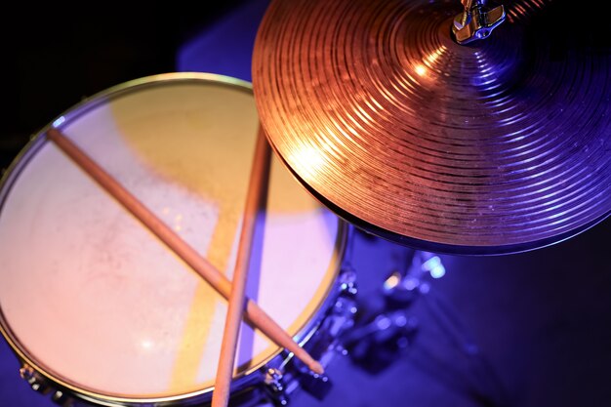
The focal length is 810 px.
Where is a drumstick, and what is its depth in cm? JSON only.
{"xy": [182, 247], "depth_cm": 85.1}
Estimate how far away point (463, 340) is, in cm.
109.5
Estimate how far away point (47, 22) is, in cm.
120.4
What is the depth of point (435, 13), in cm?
80.9
